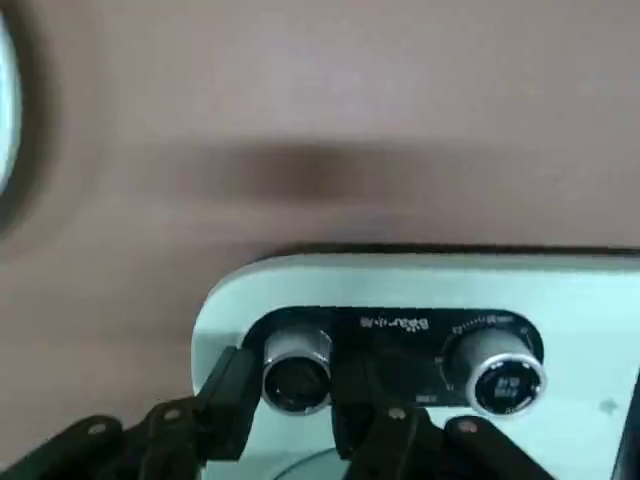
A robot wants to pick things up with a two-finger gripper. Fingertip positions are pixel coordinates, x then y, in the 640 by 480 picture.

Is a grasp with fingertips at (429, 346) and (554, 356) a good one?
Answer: Yes

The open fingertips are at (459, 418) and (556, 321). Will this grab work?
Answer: Yes

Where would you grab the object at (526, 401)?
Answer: [[430, 398], [544, 328]]

